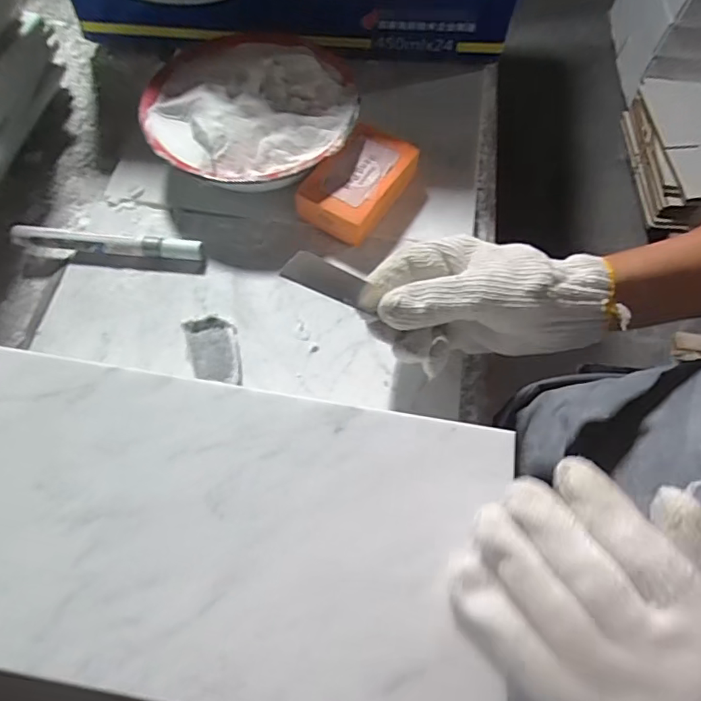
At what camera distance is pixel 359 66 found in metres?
0.513

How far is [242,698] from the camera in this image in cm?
22.9

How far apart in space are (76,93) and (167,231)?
0.737 feet

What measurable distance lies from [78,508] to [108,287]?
18.6 cm

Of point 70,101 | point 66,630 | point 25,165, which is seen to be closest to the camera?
point 66,630

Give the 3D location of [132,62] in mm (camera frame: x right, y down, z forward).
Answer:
(-221, -292, 530)

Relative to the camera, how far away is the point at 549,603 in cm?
22.2

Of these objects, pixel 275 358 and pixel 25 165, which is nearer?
pixel 275 358

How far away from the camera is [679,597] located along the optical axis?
0.665ft

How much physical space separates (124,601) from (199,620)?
38 millimetres

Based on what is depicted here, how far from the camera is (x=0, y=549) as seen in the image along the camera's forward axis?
0.257m

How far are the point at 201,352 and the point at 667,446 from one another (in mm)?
296

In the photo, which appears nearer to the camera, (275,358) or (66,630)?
(66,630)

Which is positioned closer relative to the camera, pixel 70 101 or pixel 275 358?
pixel 275 358

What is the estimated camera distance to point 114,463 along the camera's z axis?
27.6 cm

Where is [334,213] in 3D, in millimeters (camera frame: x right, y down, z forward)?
(-12, -103, 391)

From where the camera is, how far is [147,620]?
24.3 centimetres

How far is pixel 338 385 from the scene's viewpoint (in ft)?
1.184

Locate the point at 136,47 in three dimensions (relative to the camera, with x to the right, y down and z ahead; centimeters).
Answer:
(-21.5, -30.4, 52.3)

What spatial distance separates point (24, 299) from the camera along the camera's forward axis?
40.3cm

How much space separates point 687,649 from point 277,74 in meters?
0.451

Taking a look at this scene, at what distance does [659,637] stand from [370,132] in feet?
1.238

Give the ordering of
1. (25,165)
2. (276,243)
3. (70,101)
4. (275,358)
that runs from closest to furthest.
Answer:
(275,358), (276,243), (25,165), (70,101)
